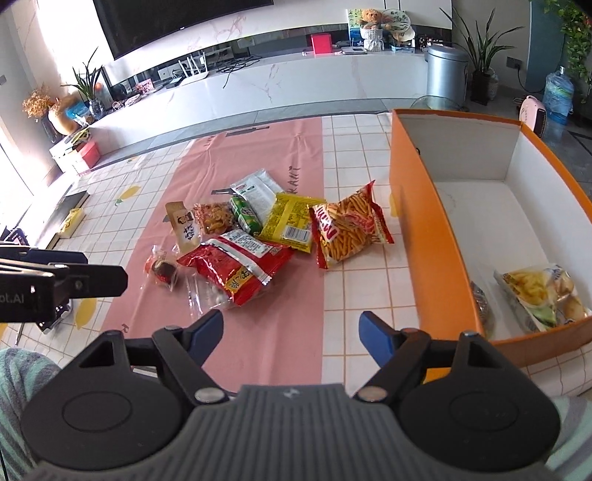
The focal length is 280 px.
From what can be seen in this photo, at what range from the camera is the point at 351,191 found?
1.277ft

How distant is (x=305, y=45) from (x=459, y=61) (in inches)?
40.26

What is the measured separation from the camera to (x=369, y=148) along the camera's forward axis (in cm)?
45.0

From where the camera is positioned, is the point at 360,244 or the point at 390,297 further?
the point at 360,244

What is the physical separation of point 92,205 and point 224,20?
1.623m

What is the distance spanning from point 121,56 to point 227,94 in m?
0.953

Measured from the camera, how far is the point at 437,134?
0.317 meters

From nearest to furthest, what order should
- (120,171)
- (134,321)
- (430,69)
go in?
(134,321) → (120,171) → (430,69)

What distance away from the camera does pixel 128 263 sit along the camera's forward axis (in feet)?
1.231

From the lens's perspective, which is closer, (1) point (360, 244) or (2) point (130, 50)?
(1) point (360, 244)

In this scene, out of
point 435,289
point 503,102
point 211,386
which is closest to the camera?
point 211,386

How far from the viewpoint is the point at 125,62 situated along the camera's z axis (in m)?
1.468

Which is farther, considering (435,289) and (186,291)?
(186,291)

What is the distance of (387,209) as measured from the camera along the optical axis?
1.165 ft

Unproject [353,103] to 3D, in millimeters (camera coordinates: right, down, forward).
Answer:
(377, -903, 1517)

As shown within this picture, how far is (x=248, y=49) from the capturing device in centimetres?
154.7

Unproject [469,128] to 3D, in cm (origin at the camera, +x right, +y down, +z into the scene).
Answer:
(24.3, -16.7, 29.8)

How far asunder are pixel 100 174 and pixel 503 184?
943 millimetres

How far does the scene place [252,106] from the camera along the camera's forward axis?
161.8 centimetres

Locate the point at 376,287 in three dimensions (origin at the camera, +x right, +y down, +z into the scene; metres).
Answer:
(0.090, 0.041, 0.287)

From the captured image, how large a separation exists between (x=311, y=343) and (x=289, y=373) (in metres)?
0.037

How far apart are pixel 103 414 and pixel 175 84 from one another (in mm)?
2049

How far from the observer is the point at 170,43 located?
1410 mm
